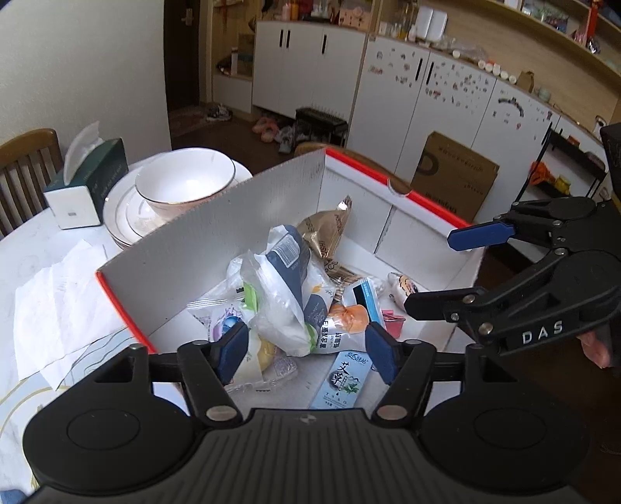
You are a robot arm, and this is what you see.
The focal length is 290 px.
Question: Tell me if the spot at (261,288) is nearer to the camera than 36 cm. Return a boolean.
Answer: true

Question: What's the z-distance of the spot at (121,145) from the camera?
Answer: approximately 39.2 cm

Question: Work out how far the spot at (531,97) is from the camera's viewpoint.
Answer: approximately 101.0 cm

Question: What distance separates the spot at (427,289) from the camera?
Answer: approximately 33.6 cm

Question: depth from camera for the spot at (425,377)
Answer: approximately 7.6 cm

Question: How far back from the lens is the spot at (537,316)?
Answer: approximately 9.4 cm

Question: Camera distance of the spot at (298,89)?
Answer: approximately 194.7 cm

